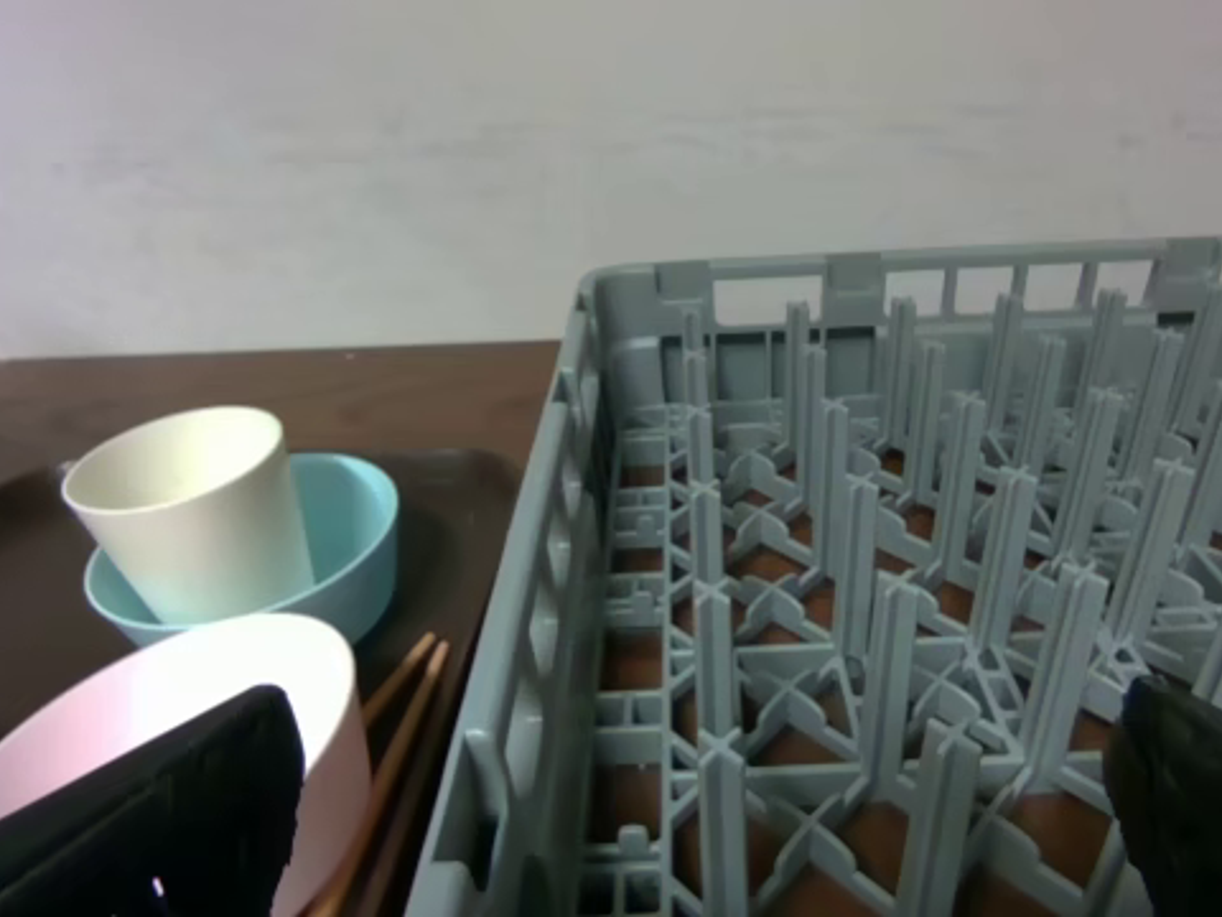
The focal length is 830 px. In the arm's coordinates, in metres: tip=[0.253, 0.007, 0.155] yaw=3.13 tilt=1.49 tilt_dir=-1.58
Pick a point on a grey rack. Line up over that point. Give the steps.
Grey rack: at (1202, 561)
Where the gripper would land: below the picture
Error right in the picture ≈ 0.206 m
Error up in the picture ≈ 0.213 m
Picture right, in the arm's axes = (cos(yaw), sin(yaw)) = (cos(3.13), sin(3.13)) = (-1.000, 0.012)
Picture up, in the arm's axes = (-sin(yaw), cos(yaw)) = (-0.012, -1.000)
Move = error right × picture right + error up × picture up = 0.206 × (-1.000, 0.012) + 0.213 × (-0.012, -1.000) = (-0.209, -0.211) m
Goal = tip + move = (0.253, 0.007) + (-0.209, -0.211) = (0.044, -0.204) m
Distance to move = √((-0.209)² + (-0.211)²) = 0.297 m
Lined up already (within 0.02 m)? 0.297 ≥ 0.02, so no
